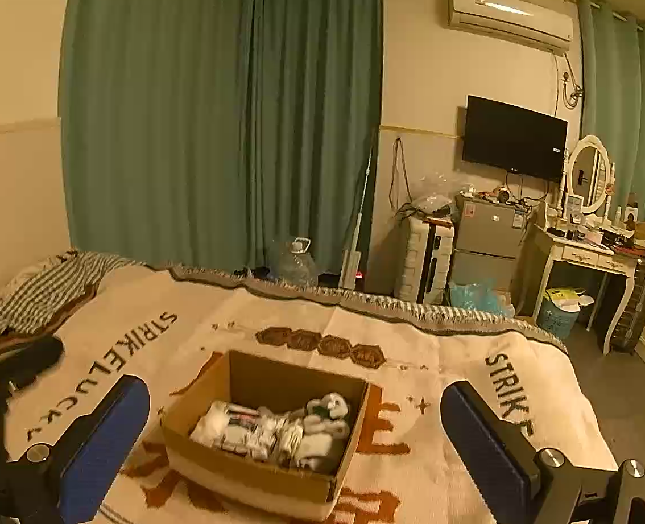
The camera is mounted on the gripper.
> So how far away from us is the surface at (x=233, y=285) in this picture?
856 millimeters.
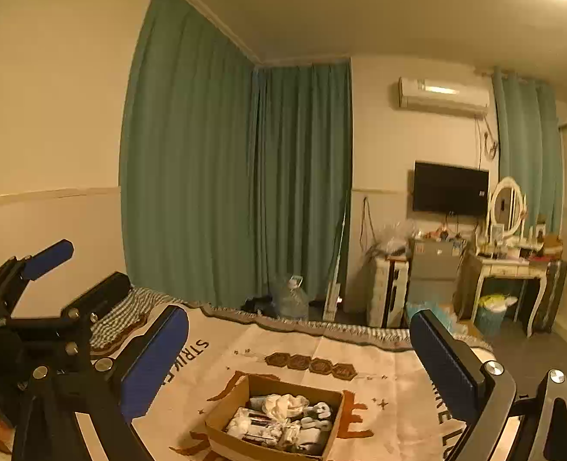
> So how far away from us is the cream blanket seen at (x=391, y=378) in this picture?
587 millimeters.
